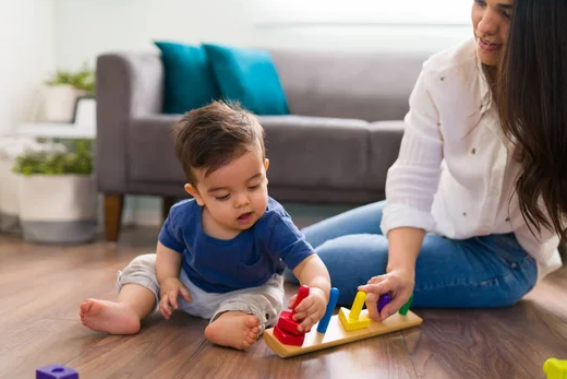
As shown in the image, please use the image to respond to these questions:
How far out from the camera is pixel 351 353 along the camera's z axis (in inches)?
46.4

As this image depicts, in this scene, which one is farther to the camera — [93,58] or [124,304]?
[93,58]

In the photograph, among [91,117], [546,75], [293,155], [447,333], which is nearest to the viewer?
[546,75]

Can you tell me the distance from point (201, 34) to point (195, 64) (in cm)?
62

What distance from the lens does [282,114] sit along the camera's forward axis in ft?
9.37

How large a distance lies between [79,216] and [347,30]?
1472 mm

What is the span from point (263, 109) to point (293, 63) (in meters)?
0.41

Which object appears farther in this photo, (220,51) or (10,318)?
(220,51)

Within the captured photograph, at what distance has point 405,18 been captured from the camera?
3.20 metres

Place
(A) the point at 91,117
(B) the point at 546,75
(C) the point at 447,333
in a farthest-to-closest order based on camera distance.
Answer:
(A) the point at 91,117
(C) the point at 447,333
(B) the point at 546,75

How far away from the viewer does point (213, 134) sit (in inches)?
47.3

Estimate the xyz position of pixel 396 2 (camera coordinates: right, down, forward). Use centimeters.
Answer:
(50, -83, 320)

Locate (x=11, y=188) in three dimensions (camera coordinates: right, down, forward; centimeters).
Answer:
(-101, 0, 268)

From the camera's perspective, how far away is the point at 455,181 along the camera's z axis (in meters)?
1.60

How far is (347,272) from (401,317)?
224 millimetres

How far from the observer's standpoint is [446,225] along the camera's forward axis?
5.30 feet

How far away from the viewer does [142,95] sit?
8.22 ft

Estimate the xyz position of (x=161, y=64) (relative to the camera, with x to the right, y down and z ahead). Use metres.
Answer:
(-0.45, -0.46, 2.68)

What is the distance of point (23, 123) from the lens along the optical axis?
300cm

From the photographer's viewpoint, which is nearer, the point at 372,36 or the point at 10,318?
the point at 10,318

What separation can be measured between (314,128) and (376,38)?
100 cm

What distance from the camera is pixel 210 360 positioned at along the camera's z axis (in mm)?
1105

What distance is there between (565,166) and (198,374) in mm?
677
